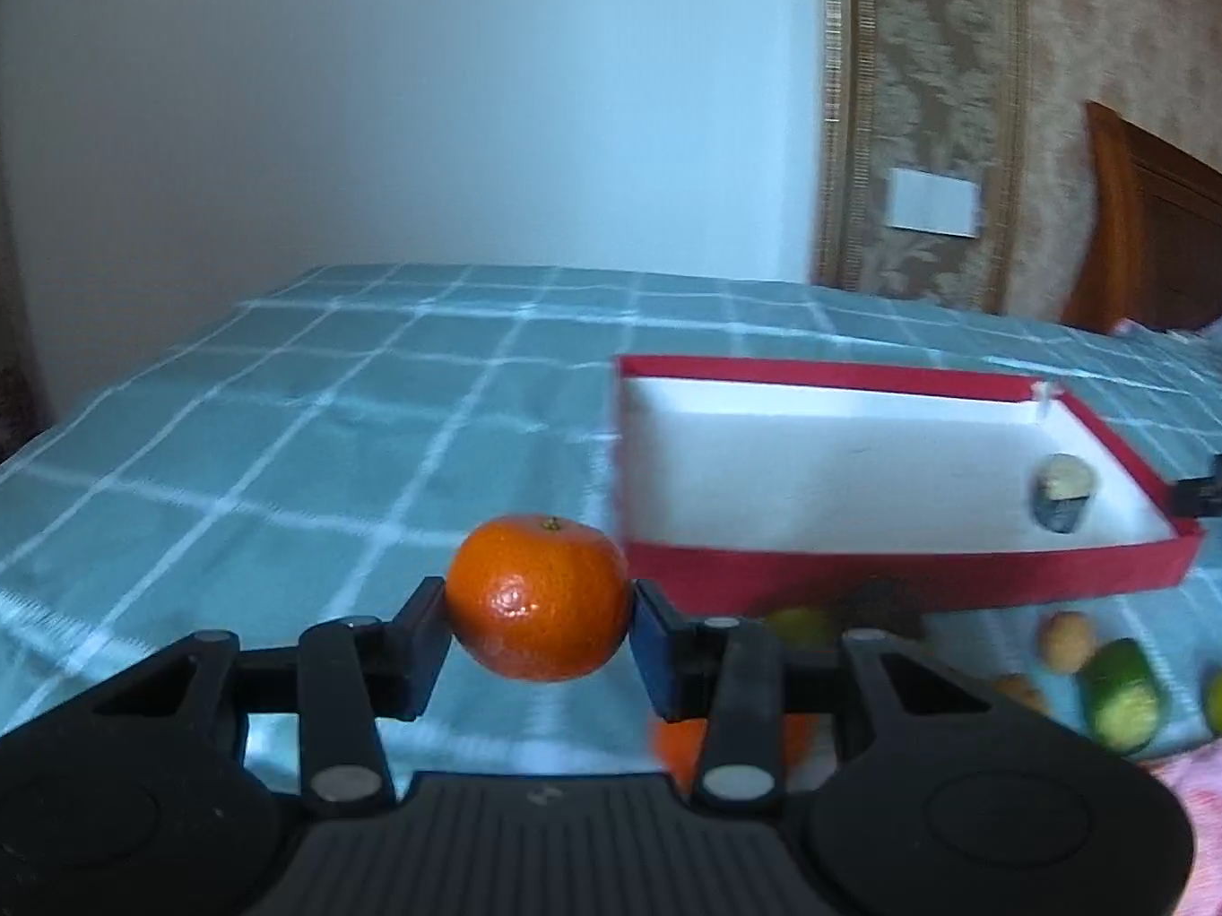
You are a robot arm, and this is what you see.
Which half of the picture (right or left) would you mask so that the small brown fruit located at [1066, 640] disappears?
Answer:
Right.
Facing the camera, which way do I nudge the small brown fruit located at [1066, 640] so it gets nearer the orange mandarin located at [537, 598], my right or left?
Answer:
Right.
